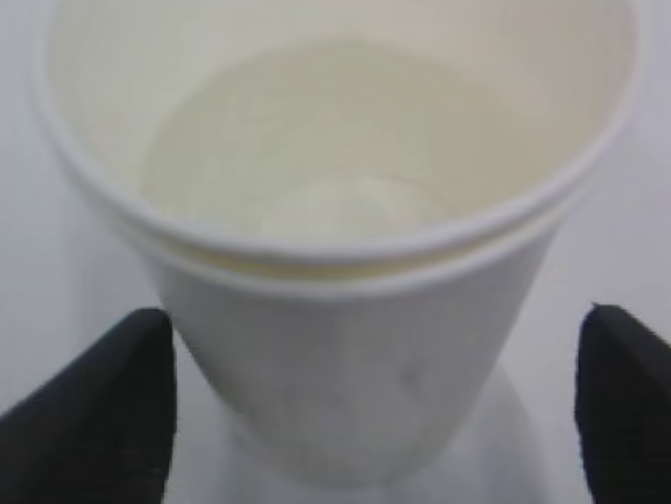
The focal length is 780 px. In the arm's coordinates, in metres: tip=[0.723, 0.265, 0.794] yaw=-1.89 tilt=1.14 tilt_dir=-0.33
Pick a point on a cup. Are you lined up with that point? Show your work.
Cup: at (333, 219)
Going straight down, the gripper lands at: (373, 432)
Offset right in the image: about -0.008 m
Offset up in the image: about 0.044 m
Image right, in the arm's axes = (cos(yaw), sin(yaw)) = (cos(-1.89), sin(-1.89)) = (-0.314, -0.949)
Image up, in the arm's axes = (-sin(yaw), cos(yaw)) = (0.949, -0.314)
Move = offset right * image right + offset up * image up = -0.008 * (-0.314, -0.949) + 0.044 * (0.949, -0.314) = (0.044, -0.006) m
Goal = tip + move = (0.723, 0.265) + (0.044, -0.006) = (0.767, 0.259) m
Length of the move = sqrt(0.044^2 + (-0.006)^2) = 0.044 m
Lined up (within 0.02 m)? 0.044 >= 0.02, so no
